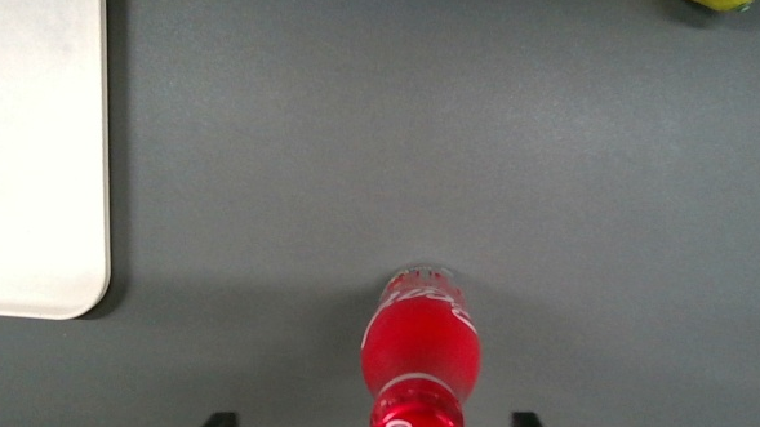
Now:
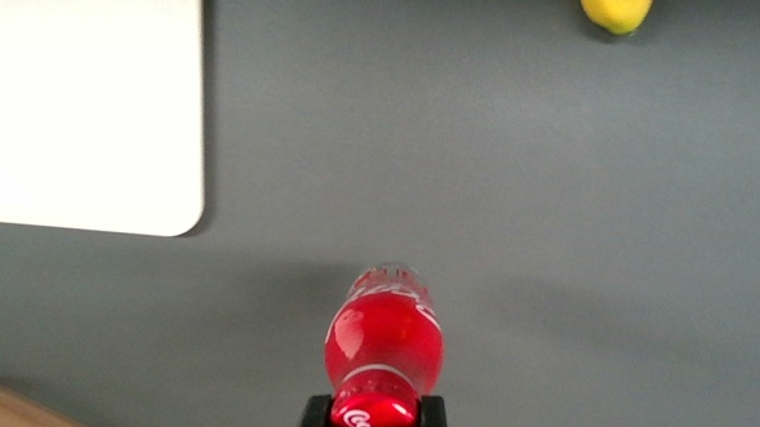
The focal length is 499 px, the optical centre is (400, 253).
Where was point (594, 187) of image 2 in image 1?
[686, 239]
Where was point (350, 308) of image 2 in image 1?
moved
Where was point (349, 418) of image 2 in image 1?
moved
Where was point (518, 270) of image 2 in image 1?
[576, 363]
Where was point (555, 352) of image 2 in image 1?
out of view
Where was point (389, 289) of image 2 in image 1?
moved
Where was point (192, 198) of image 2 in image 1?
[96, 264]
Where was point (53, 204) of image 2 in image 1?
out of view
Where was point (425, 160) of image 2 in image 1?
[434, 204]
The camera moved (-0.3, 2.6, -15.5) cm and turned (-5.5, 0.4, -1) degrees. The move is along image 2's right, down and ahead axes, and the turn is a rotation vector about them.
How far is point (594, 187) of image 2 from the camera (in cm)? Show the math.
Match in image 1: (686, 239)
Lens distortion: small
Without the rotation = (686, 239) rotated by (5.5, -0.4, 1) degrees = (684, 196)
Disparity in x = 684 - 594 = 90 px
Pixels from centre = 684 - 400 = 284 px
Depth = (focal length * move right - pixels from centre * move ahead) / disparity = (499 * (-0.3) - 284 * (-15.5)) / 90 = (-149.7 - (-4402)) / 90 = 4252.3 / 90 = 47.2 cm
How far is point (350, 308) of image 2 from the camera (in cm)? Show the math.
Match in image 1: it moved, so can't triangulate
Depth by eye: about 19.9 cm
